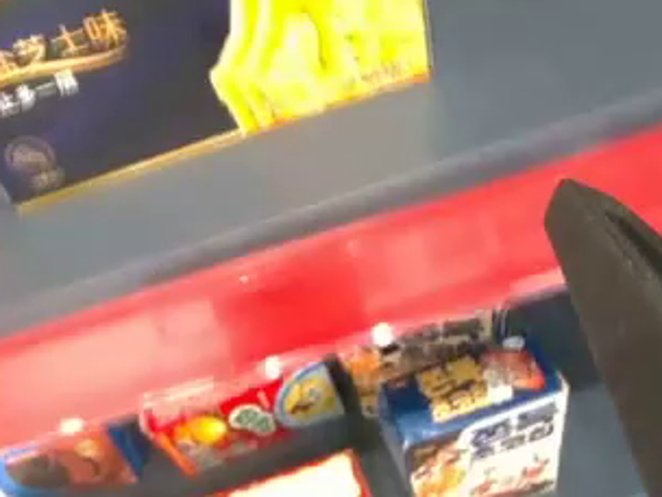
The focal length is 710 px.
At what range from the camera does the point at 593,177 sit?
224 mm

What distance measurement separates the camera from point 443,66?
0.833ft

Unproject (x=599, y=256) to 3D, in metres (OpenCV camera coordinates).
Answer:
(0.038, 0.001, 0.111)

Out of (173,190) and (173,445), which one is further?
(173,445)

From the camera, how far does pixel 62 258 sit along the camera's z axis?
23.1 cm

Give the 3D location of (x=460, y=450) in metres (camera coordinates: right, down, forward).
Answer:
(0.076, 0.120, 0.449)

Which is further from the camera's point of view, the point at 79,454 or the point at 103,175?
the point at 79,454

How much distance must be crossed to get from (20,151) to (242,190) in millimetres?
76

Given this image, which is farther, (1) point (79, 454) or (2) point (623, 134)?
(1) point (79, 454)

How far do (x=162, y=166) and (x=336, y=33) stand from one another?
7.4 centimetres

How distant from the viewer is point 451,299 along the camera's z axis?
231 mm

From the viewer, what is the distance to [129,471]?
1.819ft

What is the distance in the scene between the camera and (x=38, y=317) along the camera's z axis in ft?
0.717

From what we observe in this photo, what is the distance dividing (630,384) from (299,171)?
0.481 feet

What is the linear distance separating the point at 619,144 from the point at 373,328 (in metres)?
0.090

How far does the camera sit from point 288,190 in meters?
0.230

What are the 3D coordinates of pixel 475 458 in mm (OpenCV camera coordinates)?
(88, 129, 462)

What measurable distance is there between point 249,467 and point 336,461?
0.341 ft

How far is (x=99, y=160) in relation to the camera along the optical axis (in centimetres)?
23.9

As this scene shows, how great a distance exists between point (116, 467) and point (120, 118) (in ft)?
1.315

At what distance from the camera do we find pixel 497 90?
24.2 cm
